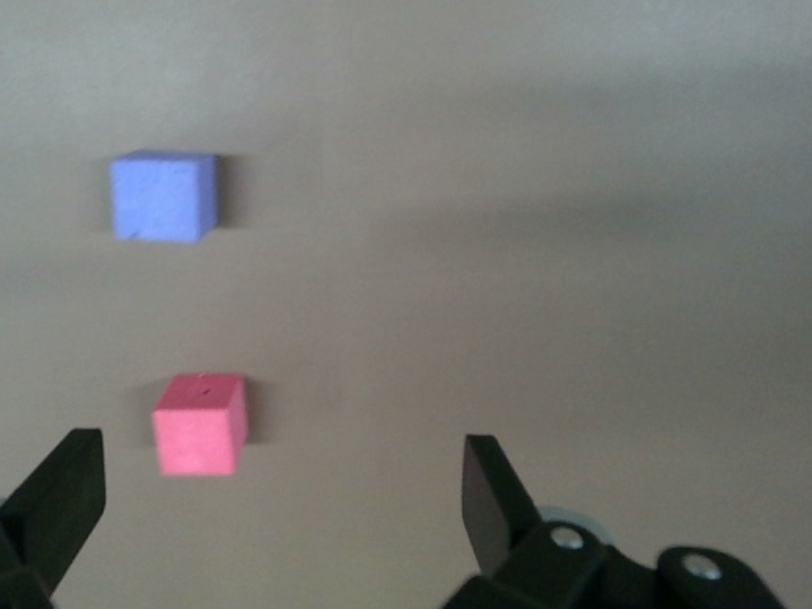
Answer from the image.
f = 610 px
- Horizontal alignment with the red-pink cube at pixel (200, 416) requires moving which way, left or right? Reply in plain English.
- For alignment with the red-pink cube at pixel (200, 416), the direction of travel is left.
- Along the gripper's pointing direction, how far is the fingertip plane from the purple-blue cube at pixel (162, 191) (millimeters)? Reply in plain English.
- For the fingertips to be even with the purple-blue cube at pixel (162, 191), the arm must advance 277 millimeters.
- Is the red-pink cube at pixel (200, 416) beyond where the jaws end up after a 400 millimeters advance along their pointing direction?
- No
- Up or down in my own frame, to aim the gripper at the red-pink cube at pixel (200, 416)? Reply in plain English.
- In gripper coordinates, the vertical direction toward the red-pink cube at pixel (200, 416) is down.
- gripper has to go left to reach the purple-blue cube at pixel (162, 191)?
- Yes
